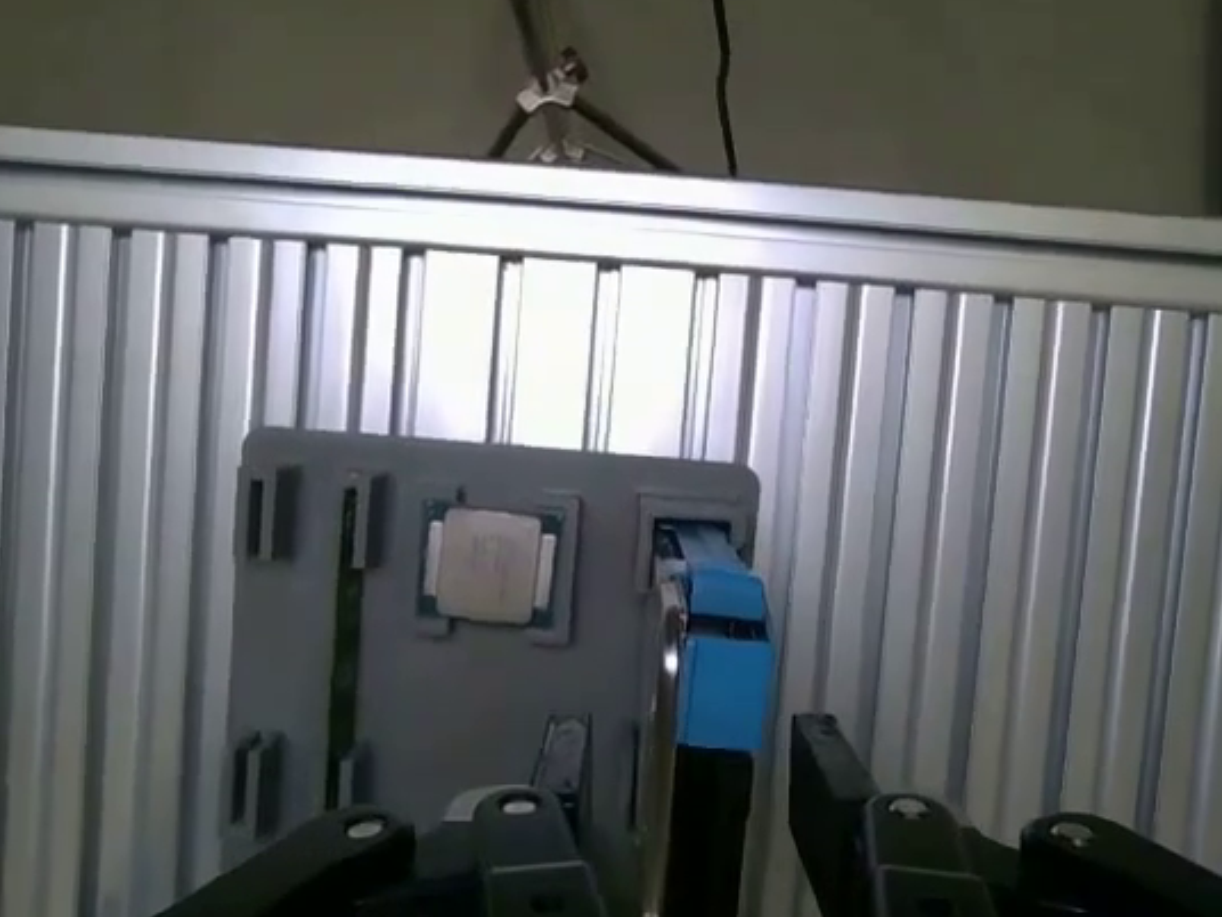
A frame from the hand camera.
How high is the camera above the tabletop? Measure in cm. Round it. 36 centimetres.
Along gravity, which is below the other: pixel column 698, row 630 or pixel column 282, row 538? Pixel column 282, row 538.
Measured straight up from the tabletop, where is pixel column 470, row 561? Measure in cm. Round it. 2 centimetres.
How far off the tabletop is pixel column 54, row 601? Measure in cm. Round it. 0 centimetres.
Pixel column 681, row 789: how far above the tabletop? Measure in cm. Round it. 15 centimetres.
